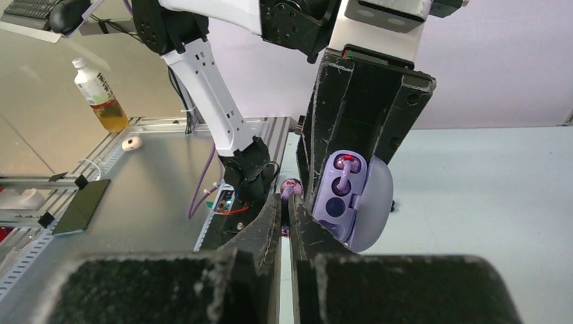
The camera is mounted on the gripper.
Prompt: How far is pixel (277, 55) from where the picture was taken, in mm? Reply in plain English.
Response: Seen from the camera, pixel (277, 55) lies at a depth of 758 millimetres.

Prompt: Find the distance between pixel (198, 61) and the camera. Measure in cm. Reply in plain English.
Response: The depth of pixel (198, 61) is 45.7 centimetres.

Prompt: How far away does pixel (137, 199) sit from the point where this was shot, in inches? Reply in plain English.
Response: The camera is separated from pixel (137, 199) by 27.3 inches.

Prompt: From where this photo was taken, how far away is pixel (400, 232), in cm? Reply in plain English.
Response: Along the camera's viewing axis, pixel (400, 232) is 53.9 centimetres out.

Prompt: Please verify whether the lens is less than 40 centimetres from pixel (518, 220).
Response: no

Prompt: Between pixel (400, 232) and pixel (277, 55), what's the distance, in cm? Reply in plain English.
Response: Measured in 3D, the distance from pixel (400, 232) to pixel (277, 55) is 51.1 centimetres.

